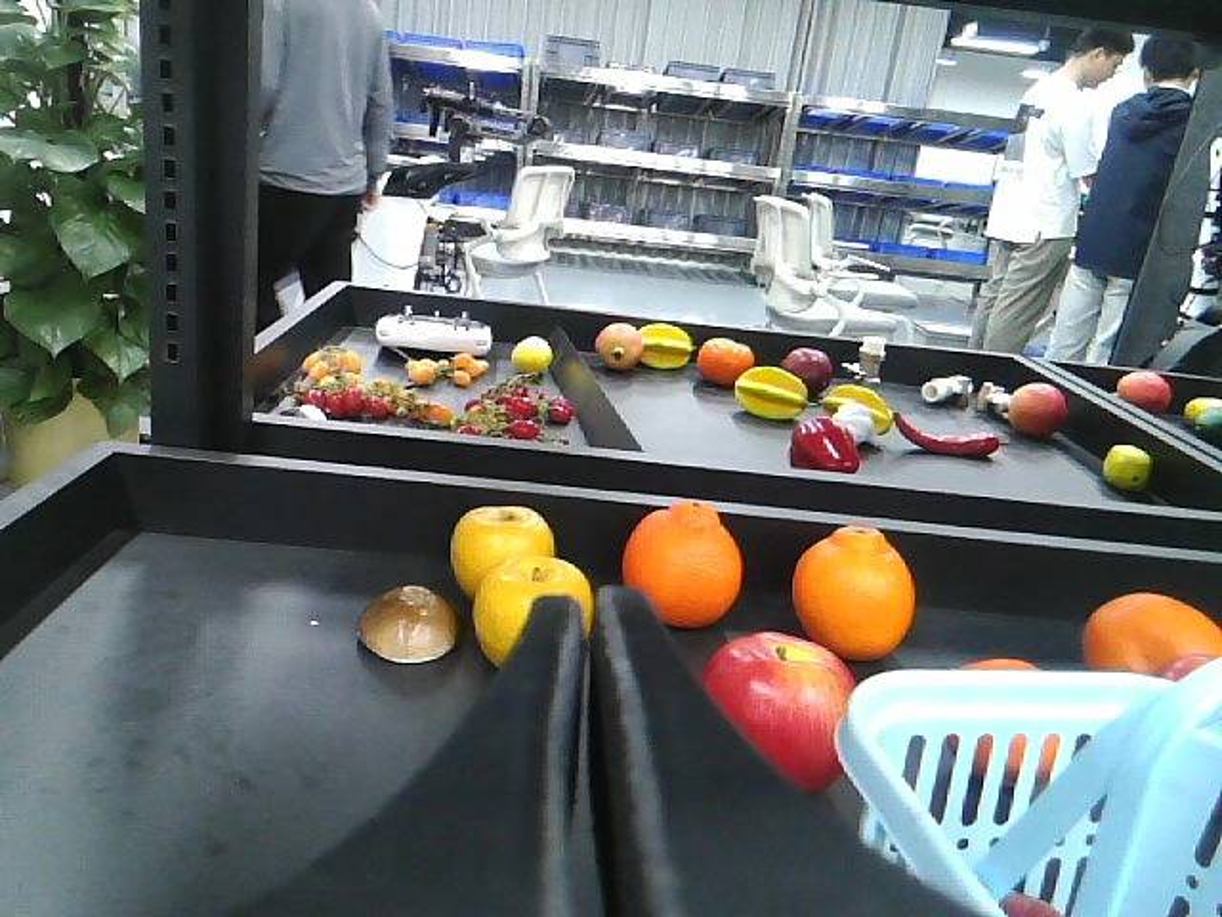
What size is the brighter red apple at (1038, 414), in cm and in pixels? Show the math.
Physical size ≈ 7.4 cm
Edge pixels: (1038, 383), (1038, 436)
Size in pixels = 436 - 383 = 53 px
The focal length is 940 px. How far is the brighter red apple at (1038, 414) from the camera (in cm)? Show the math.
Distance from the camera = focal length · physical size / size in pixels = 940 · 7.4 / 53 = 131.2 cm
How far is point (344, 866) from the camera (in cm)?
6.3
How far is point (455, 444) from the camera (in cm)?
86.2
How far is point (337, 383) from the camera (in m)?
1.127
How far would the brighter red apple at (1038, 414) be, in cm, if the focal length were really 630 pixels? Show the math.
Distance from the camera = focal length · physical size / size in pixels = 630 · 7.4 / 53 = 88.0 cm
